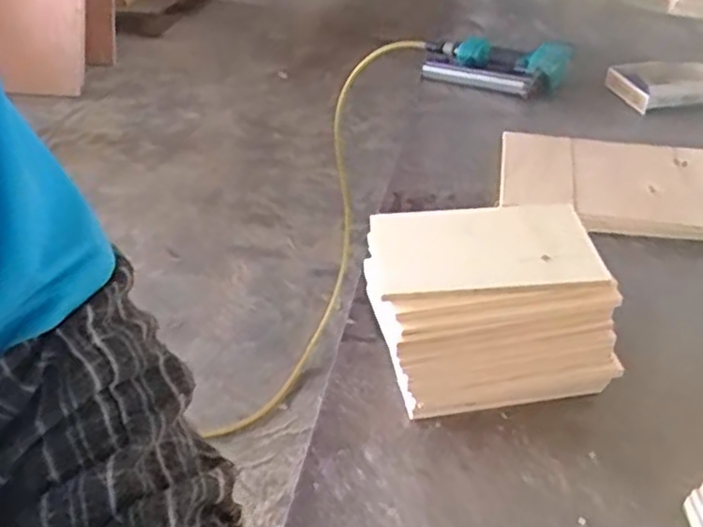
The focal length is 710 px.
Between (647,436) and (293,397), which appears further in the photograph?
(293,397)

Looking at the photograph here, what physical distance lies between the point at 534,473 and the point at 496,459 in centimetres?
3.3

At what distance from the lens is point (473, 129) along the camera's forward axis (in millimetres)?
1102

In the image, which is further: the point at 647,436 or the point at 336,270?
the point at 336,270

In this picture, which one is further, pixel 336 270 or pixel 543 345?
pixel 336 270

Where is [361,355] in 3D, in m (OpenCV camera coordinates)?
(0.010, 0.093, 0.715)

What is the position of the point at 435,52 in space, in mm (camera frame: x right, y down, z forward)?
(153, -384, 1293)

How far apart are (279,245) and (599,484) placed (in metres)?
1.611

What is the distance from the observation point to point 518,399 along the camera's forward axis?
0.631 metres

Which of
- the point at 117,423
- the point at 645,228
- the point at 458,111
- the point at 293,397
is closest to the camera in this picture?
the point at 117,423

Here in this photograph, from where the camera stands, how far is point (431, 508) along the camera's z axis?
57.6 centimetres

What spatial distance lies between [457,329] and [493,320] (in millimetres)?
29

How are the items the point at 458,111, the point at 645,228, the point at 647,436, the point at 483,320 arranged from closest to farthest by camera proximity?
the point at 483,320
the point at 647,436
the point at 645,228
the point at 458,111

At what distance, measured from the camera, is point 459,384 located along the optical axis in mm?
592

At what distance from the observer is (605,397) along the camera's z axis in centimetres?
65.0

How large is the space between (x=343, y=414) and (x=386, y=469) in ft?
0.258

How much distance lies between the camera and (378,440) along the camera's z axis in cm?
62.5

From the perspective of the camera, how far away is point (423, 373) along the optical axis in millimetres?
572

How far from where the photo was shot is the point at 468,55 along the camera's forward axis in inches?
51.39

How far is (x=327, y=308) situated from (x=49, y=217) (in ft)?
5.244

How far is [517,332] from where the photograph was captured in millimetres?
570

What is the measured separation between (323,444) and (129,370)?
34.7cm

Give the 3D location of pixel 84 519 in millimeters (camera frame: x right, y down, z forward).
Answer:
(-107, 103, 285)
